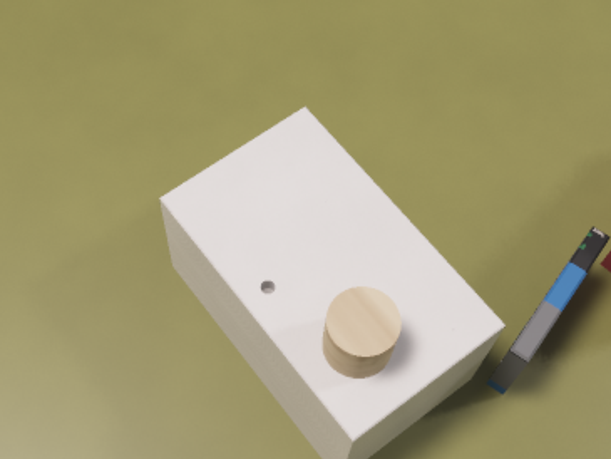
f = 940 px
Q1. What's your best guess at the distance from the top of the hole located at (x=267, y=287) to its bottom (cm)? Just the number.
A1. 0.6

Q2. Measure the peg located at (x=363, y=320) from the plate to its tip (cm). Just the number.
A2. 1.9

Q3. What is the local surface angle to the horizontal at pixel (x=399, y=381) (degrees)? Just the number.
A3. 0

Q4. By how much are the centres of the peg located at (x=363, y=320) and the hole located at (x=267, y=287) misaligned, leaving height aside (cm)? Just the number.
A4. 3.1

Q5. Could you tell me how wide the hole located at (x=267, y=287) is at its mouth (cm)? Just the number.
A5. 0.4

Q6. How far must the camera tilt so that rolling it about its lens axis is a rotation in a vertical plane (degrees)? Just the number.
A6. 63

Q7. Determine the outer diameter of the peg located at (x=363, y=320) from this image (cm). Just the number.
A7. 2.0

